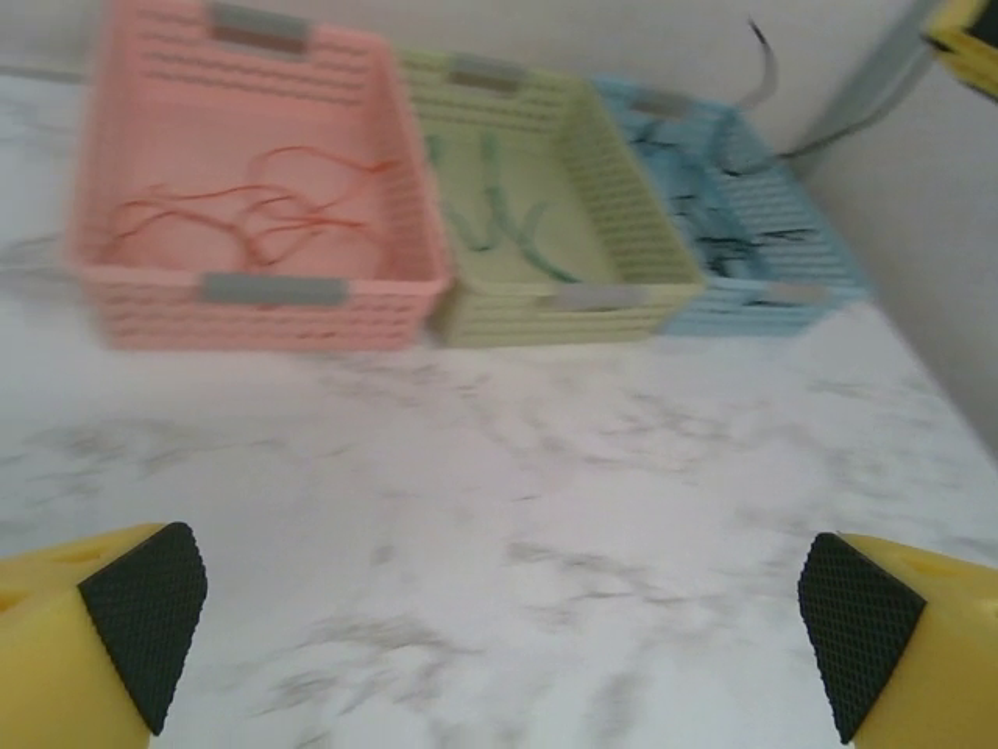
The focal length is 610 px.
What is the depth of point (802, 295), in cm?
52.6
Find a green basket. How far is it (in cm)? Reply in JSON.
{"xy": [604, 233], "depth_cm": 58.4}
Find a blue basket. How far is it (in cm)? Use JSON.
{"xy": [782, 269], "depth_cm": 64.6}
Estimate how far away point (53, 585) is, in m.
0.072
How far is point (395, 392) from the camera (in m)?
0.426
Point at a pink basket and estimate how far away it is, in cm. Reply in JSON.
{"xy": [203, 86], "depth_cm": 51.0}
